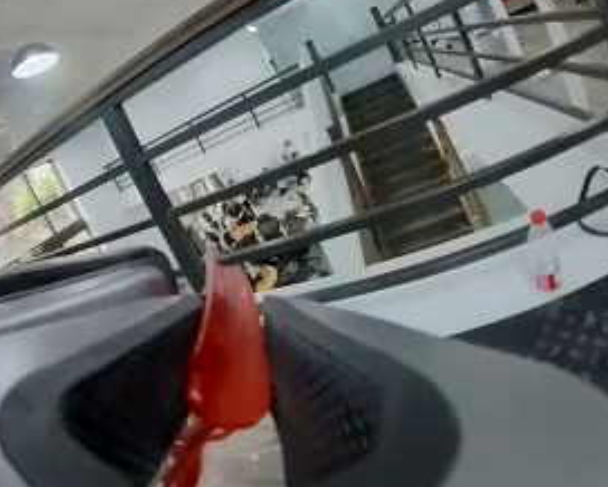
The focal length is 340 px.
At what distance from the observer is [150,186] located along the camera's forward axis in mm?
856

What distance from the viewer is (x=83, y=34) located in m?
4.414

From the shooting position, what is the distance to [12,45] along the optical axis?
3429 millimetres

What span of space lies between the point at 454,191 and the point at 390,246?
13.187 feet

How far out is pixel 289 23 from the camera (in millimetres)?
5802

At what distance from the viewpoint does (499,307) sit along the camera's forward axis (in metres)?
0.750

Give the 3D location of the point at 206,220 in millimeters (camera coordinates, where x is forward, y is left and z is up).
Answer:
(7404, 2134, 464)

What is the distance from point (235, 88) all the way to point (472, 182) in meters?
6.376

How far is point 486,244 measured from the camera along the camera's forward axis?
0.793 meters

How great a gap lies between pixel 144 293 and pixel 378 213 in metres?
0.719

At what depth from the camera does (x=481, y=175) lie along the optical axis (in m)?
0.706

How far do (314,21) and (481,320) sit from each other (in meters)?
6.713

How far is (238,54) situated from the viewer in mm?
5853

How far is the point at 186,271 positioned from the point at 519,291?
84.3cm

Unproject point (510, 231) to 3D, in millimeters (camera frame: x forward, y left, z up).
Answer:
(782, -482, 6)

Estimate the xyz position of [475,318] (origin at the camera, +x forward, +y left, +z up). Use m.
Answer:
(0.753, -0.368, -0.173)

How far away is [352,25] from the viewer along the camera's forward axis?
18.717 feet
